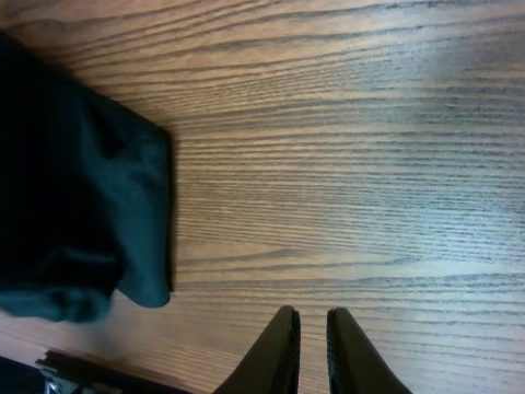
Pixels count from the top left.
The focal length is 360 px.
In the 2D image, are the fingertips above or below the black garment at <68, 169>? below
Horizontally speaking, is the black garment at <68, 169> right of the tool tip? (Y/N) N
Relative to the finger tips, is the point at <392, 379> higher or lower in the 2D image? lower
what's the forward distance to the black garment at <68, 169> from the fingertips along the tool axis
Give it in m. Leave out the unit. 0.145
